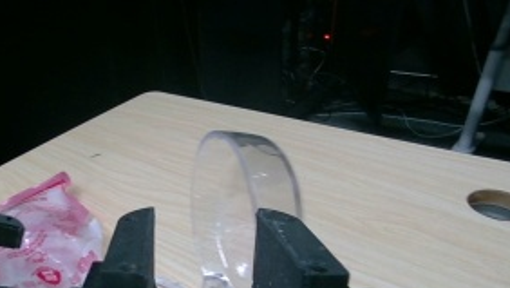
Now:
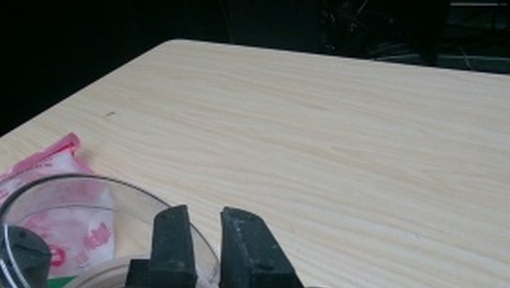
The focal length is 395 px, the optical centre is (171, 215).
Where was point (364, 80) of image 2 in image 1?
[313, 140]
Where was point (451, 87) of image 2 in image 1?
[380, 151]
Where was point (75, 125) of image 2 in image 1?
[62, 164]
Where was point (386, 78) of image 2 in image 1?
[330, 140]
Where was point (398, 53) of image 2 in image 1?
[349, 110]
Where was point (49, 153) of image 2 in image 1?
[42, 188]
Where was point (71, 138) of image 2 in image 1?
[62, 176]
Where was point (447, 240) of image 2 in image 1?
[371, 272]
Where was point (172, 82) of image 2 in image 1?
[151, 130]
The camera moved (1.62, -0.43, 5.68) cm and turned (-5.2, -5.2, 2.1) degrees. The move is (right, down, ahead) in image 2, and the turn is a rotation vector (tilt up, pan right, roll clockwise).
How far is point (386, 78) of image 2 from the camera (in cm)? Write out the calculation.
Match in image 1: (330, 140)
Lens distortion: small
With the camera's turn undone = (330, 140) rotated by (5.2, 5.2, -2.1) degrees = (374, 91)
Shift in y = 91 - 78 = 13 px
Pixels from centre = 91 - 215 = -124 px
Depth = (focal length * move down - pixels from centre * move ahead) / shift = (395 * (-0.43) - (-124) * 5.68) / 13 = (-169.85 - (-704.32)) / 13 = 534.47 / 13 = 41.1 cm
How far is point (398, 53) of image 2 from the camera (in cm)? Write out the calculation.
Match in image 1: (349, 110)
Lens distortion: small
With the camera's turn undone = (349, 110) rotated by (5.2, 5.2, -2.1) degrees = (395, 57)
Shift in y = 57 - 53 = 4 px, too small to triangulate
Depth: about 158.2 cm
